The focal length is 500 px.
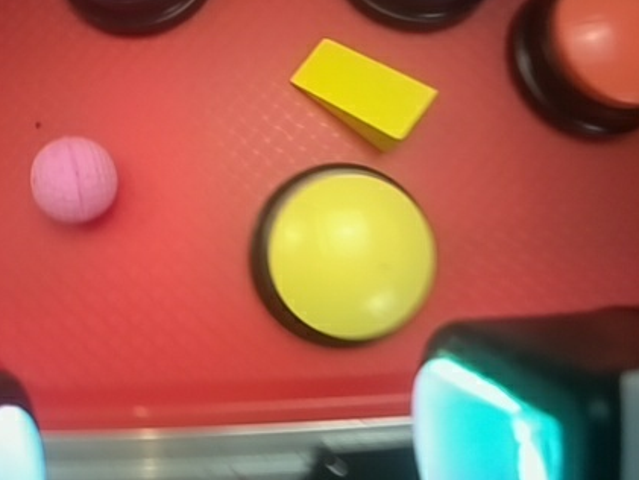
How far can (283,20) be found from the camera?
0.940 feet

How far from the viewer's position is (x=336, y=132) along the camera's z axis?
28.6cm

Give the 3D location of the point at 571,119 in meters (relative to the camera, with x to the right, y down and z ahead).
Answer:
(0.141, -0.067, 0.293)

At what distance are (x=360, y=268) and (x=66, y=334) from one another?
6.48 inches

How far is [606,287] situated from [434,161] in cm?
11.8

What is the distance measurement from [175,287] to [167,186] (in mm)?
57

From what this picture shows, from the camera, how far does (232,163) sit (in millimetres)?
278

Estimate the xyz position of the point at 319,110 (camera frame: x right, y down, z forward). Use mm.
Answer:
(1, -73, 286)

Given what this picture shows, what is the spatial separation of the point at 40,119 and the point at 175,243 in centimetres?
11.0

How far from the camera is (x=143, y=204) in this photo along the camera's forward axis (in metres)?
0.271

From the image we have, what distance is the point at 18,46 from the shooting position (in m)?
0.268

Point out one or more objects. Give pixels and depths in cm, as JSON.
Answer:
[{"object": "red tray", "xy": [182, 365], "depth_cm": 26.7}, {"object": "small pink dimpled ball", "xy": [72, 180], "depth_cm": 23.7}]

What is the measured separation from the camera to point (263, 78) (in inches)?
11.15

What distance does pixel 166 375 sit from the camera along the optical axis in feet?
0.873

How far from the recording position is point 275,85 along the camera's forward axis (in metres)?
0.284
